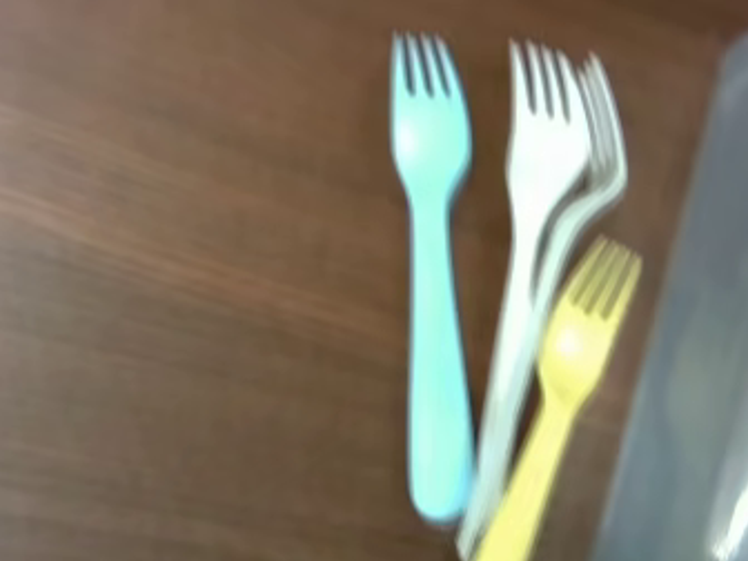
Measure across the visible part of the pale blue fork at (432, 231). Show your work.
Actual size ≈ 16.0 cm
Opposite edges: (431, 36), (434, 521)
Apparent size = √((434 − 431)² + (521 − 36)²) = 485 px
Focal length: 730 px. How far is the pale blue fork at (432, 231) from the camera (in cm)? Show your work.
Distance from the camera = focal length × actual size / apparent size = 730 × 16.0 / 485 = 24.1 cm
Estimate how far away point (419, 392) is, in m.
0.234
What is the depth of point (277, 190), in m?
0.229
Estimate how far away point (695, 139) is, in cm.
26.6
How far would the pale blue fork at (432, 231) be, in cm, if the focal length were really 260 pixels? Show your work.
Distance from the camera = focal length × actual size / apparent size = 260 × 16.0 / 485 = 8.6 cm
